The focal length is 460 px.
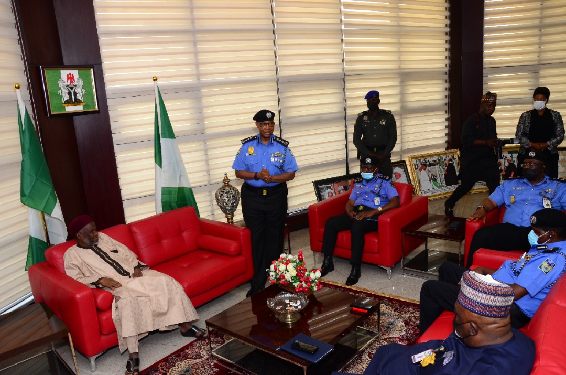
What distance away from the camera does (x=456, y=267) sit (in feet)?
12.5

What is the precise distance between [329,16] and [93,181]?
14.2ft

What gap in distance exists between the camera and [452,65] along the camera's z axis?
8.82 metres

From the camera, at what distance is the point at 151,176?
6.03 meters

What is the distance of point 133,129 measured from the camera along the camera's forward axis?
19.1 ft

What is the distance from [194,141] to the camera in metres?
6.28

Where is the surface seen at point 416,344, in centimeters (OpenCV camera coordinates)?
(76, 89, 264)

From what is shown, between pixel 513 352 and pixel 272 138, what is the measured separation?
355 centimetres

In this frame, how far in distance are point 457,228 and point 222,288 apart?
8.62ft

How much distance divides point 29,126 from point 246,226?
7.98 feet

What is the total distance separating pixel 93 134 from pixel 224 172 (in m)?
1.84

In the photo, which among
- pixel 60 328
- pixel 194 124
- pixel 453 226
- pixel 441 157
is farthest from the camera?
pixel 441 157

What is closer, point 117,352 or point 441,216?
point 117,352

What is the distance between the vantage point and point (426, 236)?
16.7 feet

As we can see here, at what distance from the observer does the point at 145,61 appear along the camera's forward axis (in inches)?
228

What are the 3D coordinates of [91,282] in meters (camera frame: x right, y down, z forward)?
(-1.66, 0.83, 4.04)

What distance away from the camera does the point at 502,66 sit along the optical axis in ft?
27.7

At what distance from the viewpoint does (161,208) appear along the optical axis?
5625mm

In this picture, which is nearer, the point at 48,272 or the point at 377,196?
the point at 48,272

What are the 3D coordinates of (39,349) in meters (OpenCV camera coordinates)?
(-2.25, 1.49, 4.30)

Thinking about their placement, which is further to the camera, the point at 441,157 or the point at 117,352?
the point at 441,157

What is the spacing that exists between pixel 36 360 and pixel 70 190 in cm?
193

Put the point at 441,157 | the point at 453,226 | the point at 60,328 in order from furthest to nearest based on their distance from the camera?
the point at 441,157 > the point at 453,226 > the point at 60,328
